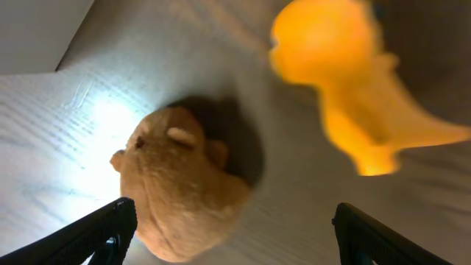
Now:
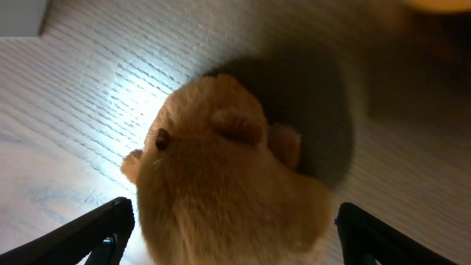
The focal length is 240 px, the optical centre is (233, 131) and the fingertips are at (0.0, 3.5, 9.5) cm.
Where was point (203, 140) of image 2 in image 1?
[161, 144]
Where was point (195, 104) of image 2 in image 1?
[159, 123]
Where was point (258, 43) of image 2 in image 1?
[206, 88]
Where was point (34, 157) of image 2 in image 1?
[33, 157]
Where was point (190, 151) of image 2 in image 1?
[154, 150]
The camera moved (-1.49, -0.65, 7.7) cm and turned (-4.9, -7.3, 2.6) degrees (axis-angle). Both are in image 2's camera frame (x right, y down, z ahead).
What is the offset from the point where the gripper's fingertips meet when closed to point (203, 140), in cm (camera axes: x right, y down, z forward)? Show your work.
Same point in image 1: (161, 144)
Lens distortion: small
Without the rotation = (161, 144) rotated by (4.9, 7.3, -2.6) degrees = (194, 126)
Disparity in y = 126 - 140 = -14 px
Pixels from centre = 126 - 131 = -5 px
Depth = (focal length × move down - pixels from centre × move ahead) / disparity = (240 × (-0.65) - (-5) × 7.7) / (-14) = (-156 - (-38.5)) / (-14) = -117.5 / (-14) = 8.4 cm
Right of the camera = (x - centre x) × depth / focal length = (203 - 233) × 8.4 / 240 = -1.1 cm
Down from the camera = (y - centre y) × depth / focal length = (140 - 131) × 8.4 / 240 = 0.3 cm
Offset = (right, down, depth) - fingertips = (-1.1, 0.3, 8.4) - (0.0, 3.5, 9.5) = (-1.1, -3.2, -1.1) cm
If I closed now, would that point be between the fingertips? no
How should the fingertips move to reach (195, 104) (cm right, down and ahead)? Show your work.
Same point in image 1: (159, 123)
Lens distortion: small
Without the rotation = (159, 123) rotated by (4.9, 7.3, -2.6) degrees = (190, 105)
Disparity in x = 190 - 195 = -5 px, too small to triangulate
Depth ≈ 9.9 cm
Right of the camera = (x - centre x) × depth / focal length = (195 - 233) × 9.9 / 240 = -1.6 cm
Down from the camera = (y - centre y) × depth / focal length = (104 - 131) × 9.9 / 240 = -1.1 cm
Offset = (right, down, depth) - fingertips = (-1.6, -1.1, 9.9) - (0.0, 3.5, 9.5) = (-1.6, -4.6, 0.4) cm
If I closed now, would that point be between the fingertips? no
